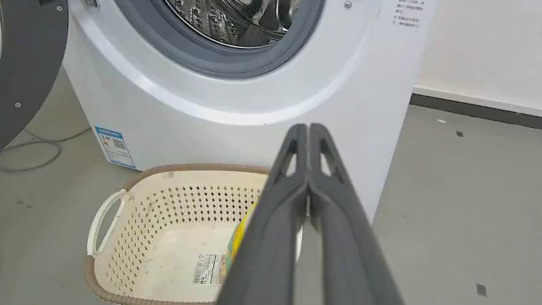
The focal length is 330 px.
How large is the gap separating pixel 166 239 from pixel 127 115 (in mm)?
254

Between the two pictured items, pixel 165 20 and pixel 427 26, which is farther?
pixel 165 20

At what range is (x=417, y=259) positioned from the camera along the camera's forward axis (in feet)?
2.104

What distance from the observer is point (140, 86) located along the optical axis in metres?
0.594

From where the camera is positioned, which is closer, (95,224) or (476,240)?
(95,224)

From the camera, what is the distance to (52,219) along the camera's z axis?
29.27 inches

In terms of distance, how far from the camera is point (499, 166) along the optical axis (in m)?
0.803

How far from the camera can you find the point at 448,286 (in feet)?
1.972

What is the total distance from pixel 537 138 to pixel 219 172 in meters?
0.905

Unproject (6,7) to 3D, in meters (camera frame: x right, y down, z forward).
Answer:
(-0.348, -0.190, 0.430)

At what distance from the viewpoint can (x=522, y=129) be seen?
901 millimetres

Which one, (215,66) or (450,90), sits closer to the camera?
(215,66)

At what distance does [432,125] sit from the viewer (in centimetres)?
92.7

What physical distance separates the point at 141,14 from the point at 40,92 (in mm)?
191

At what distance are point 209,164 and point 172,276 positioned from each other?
209 millimetres

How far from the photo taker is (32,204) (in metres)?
0.775

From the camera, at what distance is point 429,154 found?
84.4 centimetres

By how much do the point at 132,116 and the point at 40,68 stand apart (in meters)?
0.185

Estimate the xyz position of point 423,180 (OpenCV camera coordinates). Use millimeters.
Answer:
(374, 69, 785)

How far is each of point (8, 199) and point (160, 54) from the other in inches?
21.19

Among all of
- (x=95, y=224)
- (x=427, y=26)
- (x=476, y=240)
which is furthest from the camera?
(x=476, y=240)

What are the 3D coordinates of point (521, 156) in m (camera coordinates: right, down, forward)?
(0.676, 0.016, 0.824)

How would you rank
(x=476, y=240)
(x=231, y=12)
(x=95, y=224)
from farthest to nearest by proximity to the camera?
(x=231, y=12) → (x=476, y=240) → (x=95, y=224)
